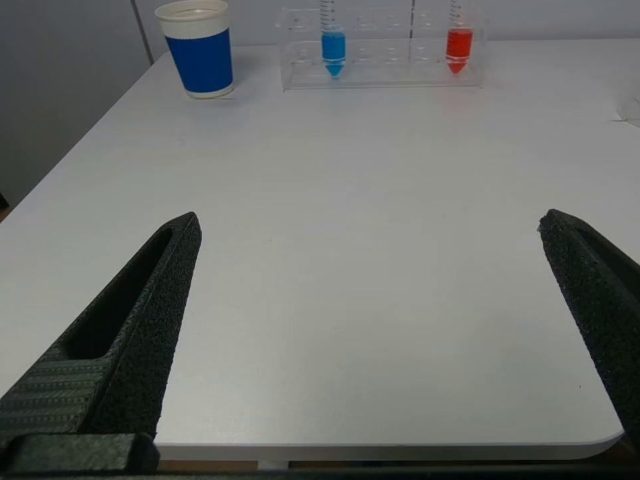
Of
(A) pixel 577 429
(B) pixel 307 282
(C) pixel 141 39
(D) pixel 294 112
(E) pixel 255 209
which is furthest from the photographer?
(C) pixel 141 39

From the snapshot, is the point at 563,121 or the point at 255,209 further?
the point at 563,121

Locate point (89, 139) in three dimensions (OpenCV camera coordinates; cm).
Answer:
(-24.7, -10.8, 47.0)

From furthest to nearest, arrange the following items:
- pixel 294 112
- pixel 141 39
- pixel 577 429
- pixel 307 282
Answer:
pixel 141 39
pixel 294 112
pixel 307 282
pixel 577 429

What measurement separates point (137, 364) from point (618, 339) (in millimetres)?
95

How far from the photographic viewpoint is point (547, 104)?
0.467 metres

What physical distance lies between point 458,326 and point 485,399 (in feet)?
0.157

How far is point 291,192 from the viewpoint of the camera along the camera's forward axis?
37.2 centimetres

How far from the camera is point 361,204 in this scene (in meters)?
0.353

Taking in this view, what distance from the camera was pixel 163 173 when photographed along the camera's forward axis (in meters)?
0.407

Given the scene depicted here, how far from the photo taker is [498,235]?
1.031 feet

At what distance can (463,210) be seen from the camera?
340 millimetres

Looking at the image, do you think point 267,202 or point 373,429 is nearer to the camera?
point 373,429

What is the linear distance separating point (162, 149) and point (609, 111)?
0.476 meters

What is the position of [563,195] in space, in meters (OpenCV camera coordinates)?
(0.202, -0.037, 0.344)

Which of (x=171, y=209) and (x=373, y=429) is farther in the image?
(x=171, y=209)

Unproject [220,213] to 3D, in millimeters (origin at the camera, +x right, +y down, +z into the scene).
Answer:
(-81, -22, 358)

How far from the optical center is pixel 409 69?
530 mm

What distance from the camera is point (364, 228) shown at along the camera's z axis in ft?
1.087

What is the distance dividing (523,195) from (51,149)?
93.4 centimetres

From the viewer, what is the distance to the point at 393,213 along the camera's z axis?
1.121 feet

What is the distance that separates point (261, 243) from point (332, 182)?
0.094 metres

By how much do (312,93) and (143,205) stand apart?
0.838 feet
